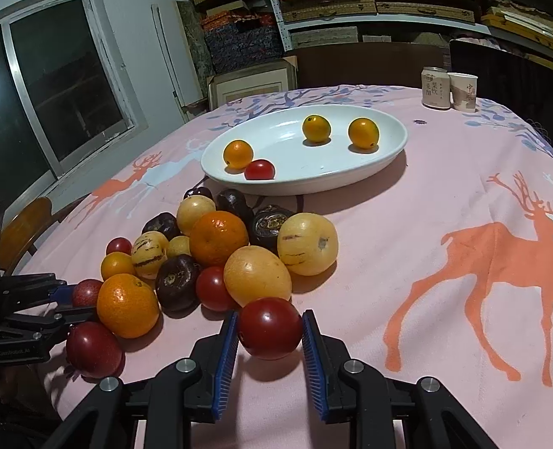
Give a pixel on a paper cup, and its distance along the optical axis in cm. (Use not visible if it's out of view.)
(463, 90), 38.5 cm
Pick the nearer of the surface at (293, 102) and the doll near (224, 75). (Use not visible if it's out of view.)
not visible
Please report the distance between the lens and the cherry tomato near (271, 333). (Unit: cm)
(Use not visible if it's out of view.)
9.9 cm
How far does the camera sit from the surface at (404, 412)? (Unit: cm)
5.7 cm
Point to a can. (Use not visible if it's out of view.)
(435, 88)
